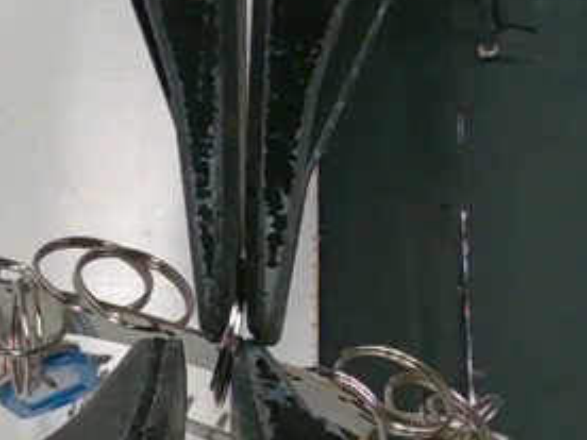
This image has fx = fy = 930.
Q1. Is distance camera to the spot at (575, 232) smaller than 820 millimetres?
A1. Yes

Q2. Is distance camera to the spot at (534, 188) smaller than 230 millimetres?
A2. No

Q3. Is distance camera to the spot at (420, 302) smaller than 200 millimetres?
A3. No

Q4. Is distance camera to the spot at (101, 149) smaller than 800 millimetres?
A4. Yes

